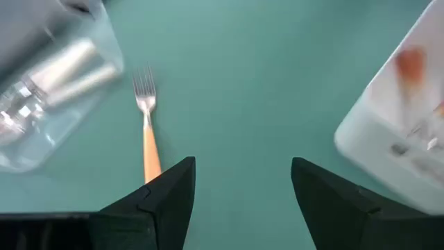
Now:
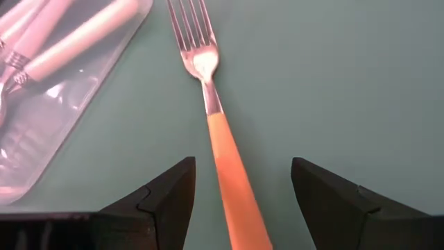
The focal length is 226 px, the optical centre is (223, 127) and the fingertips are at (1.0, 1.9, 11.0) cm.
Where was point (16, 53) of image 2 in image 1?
[42, 91]
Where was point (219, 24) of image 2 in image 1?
[159, 83]
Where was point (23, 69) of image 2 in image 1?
[44, 100]
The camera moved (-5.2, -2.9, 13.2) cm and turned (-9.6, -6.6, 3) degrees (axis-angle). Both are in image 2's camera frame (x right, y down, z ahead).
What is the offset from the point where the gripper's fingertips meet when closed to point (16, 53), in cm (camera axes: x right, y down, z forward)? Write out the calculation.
In image 1: (42, 91)
Lens distortion: small
With the camera's turn undone = (42, 91) rotated by (9.6, 6.6, -3) degrees = (73, 64)
Disparity in x = 73 - 16 = 57 px
Pixels from centre = 73 - 223 = -150 px
Depth = (focal length * move right - pixels from centre * move ahead) / disparity = (226 * (-5.2) - (-150) * 13.2) / 57 = (-1175.2 - (-1980)) / 57 = 804.8 / 57 = 14.1 cm
Right of the camera ≈ -13.1 cm
Down from the camera ≈ -4.6 cm
Offset = (right, down, depth) - fingertips = (-13.1, -4.6, 14.1) - (1.0, 1.9, 11.0) = (-14.1, -6.5, 3.1) cm
Between the fingers? no
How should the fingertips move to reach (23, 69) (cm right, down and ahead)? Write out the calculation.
In image 1: (44, 100)
Lens distortion: small
With the camera's turn undone = (44, 100) rotated by (9.6, 6.6, -3) degrees = (77, 73)
Disparity in x = 77 - 23 = 54 px
Pixels from centre = 77 - 223 = -146 px
Depth = (focal length * move right - pixels from centre * move ahead) / disparity = (226 * (-5.2) - (-146) * 13.2) / 54 = (-1175.2 - (-1927.2)) / 54 = 752 / 54 = 13.9 cm
Right of the camera ≈ -12.6 cm
Down from the camera ≈ -3.6 cm
Offset = (right, down, depth) - fingertips = (-12.6, -3.6, 13.9) - (1.0, 1.9, 11.0) = (-13.6, -5.5, 2.9) cm
Between the fingers? no
